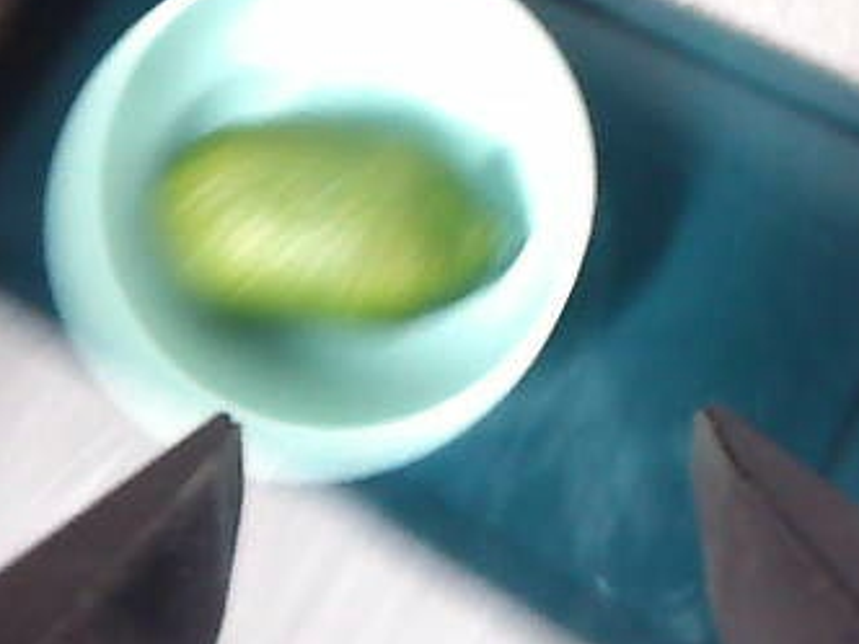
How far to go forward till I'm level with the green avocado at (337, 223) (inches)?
5.3in.

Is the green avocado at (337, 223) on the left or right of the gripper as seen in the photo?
Left.

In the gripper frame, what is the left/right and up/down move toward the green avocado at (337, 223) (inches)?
Left: 1.2in and down: 1.3in.

